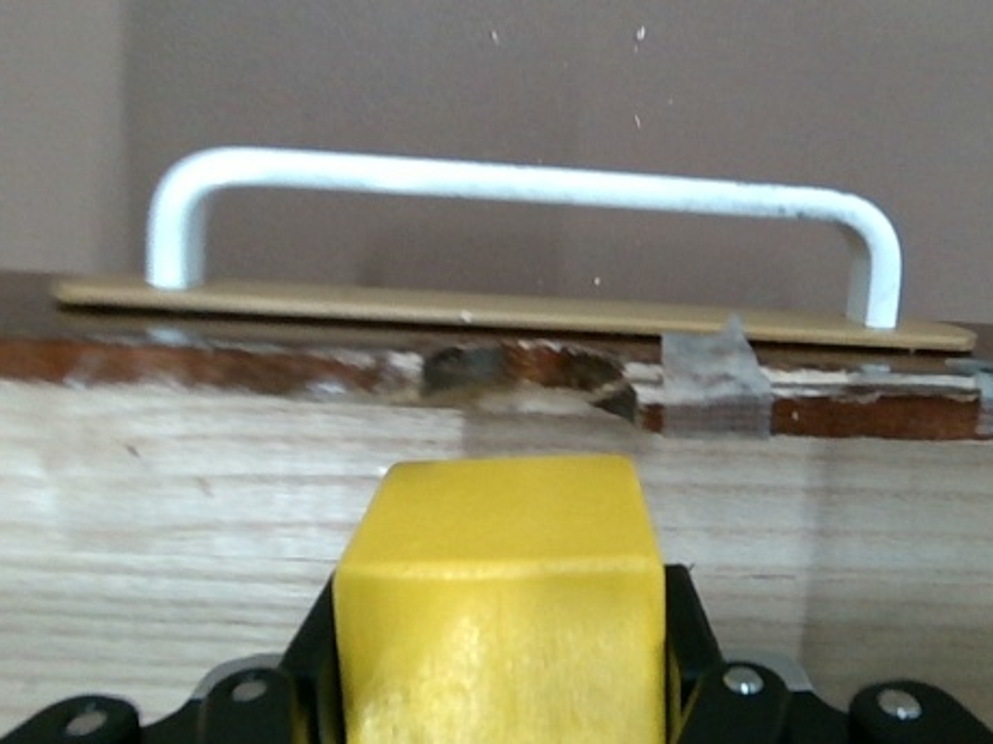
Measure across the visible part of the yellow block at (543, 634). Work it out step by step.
Real size ~ 4.8 cm
Edge pixels: (337, 634), (664, 634)
Apparent size = 664 - 337 = 327 px
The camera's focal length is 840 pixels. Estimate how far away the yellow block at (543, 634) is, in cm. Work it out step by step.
Distance from the camera = focal length * real size / apparent size = 840 * 4.8 / 327 = 12.3 cm
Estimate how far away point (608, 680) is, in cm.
12.3
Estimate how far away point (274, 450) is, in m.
0.215
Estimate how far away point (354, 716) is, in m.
0.124
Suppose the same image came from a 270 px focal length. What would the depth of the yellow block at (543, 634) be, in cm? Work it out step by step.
Distance from the camera = focal length * real size / apparent size = 270 * 4.8 / 327 = 4.0 cm
